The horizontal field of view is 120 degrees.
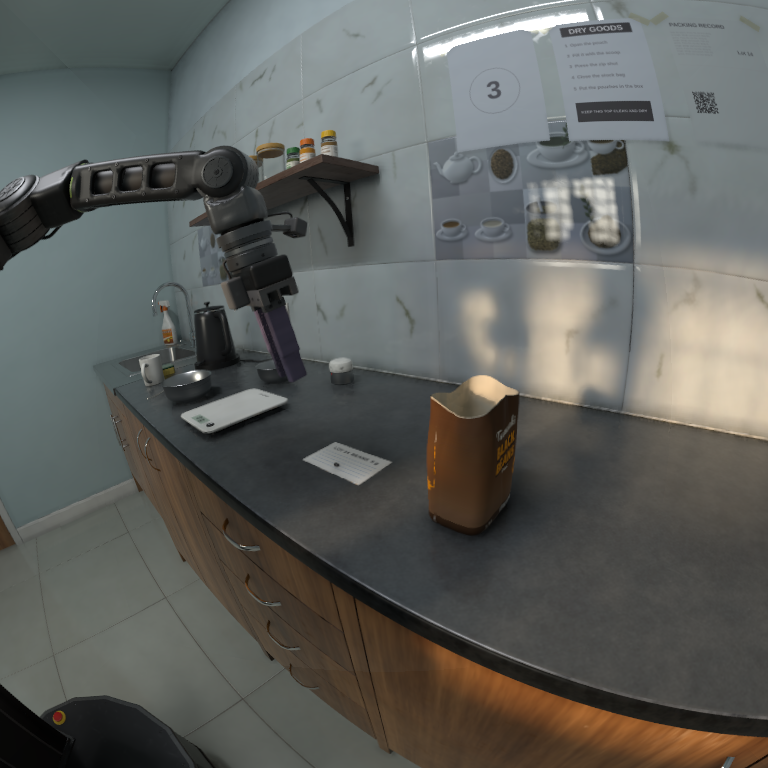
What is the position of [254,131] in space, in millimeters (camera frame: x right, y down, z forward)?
(-494, -964, 1107)

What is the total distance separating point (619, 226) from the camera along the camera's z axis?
0.55 meters

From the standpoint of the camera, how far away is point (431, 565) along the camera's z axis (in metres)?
0.35

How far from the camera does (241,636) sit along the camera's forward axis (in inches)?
40.04

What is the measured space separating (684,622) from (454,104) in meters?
0.98

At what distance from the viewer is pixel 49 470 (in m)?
1.43

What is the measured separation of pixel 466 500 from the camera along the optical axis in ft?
1.21

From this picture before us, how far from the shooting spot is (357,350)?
108.0cm

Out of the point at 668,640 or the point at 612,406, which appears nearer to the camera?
the point at 668,640

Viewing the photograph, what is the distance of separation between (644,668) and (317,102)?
1.38 m

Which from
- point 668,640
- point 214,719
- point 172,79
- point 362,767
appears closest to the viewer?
point 668,640

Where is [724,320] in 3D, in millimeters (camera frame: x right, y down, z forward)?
(626, -117, 460)

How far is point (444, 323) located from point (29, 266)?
209.5cm

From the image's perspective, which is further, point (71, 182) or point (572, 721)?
point (71, 182)

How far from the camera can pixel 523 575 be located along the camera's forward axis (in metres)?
0.32

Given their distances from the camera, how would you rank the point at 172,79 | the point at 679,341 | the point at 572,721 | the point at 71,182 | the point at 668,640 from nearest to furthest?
the point at 668,640 → the point at 572,721 → the point at 71,182 → the point at 679,341 → the point at 172,79

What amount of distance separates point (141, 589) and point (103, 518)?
0.74 m

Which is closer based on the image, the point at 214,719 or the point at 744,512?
the point at 744,512

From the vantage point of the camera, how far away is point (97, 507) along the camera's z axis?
1666mm

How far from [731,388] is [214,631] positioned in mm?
1655

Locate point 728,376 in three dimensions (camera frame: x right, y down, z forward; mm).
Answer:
(653, -14, 476)

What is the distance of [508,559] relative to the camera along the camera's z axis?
34.3 cm

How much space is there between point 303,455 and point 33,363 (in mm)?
1897
